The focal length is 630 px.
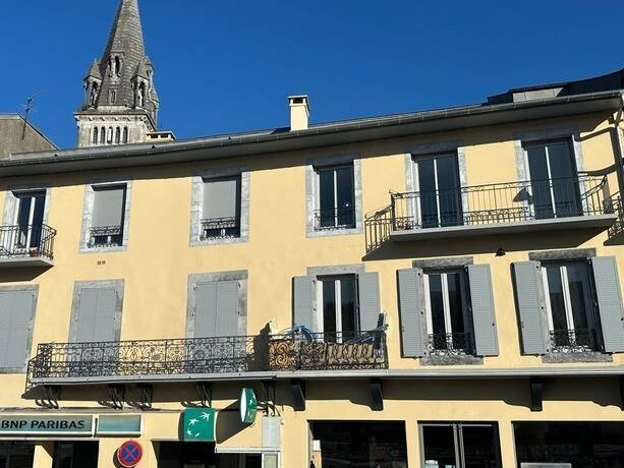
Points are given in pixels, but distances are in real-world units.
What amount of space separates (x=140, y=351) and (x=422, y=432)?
265 inches

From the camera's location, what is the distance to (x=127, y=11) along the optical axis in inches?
2460

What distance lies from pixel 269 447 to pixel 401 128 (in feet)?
25.4

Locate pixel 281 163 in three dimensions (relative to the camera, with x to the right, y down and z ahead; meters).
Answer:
(-0.77, -1.76, 15.73)

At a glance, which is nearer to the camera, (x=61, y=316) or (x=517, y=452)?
(x=517, y=452)

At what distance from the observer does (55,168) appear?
1672cm

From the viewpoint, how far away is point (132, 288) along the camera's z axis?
15.6 meters

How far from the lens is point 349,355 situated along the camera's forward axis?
13670mm

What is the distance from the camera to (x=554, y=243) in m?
13.6

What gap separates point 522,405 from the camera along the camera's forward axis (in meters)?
12.8

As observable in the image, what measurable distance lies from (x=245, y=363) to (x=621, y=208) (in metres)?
8.72

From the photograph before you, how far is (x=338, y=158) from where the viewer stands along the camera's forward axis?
50.5ft

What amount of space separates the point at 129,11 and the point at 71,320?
54.4 m

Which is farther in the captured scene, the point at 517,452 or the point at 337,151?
the point at 337,151

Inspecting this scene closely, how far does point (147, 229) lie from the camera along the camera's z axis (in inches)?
630

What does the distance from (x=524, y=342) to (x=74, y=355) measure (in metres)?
10.3

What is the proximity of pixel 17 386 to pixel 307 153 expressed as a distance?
9.13 m

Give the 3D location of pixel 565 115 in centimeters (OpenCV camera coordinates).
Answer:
(562, -263, 1426)

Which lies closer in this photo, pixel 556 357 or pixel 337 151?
pixel 556 357

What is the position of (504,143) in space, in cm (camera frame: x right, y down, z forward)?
(434, -204, 1446)

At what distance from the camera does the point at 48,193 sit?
16.7 meters
